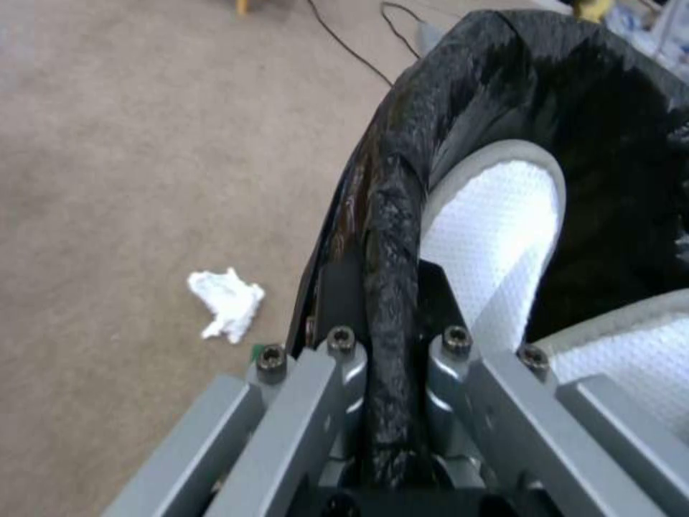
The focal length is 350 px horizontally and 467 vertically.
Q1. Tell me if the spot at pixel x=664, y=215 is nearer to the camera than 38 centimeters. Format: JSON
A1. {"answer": true}

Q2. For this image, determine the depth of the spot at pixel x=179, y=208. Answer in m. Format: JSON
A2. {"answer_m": 0.660}

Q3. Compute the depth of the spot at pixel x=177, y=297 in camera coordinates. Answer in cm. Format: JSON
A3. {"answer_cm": 56.0}

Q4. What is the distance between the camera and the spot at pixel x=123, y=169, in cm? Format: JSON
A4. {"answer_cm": 67.2}

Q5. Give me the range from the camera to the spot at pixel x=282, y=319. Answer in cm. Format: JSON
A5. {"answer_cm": 59.0}

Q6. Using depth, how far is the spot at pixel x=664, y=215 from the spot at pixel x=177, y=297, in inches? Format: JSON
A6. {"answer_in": 22.7}

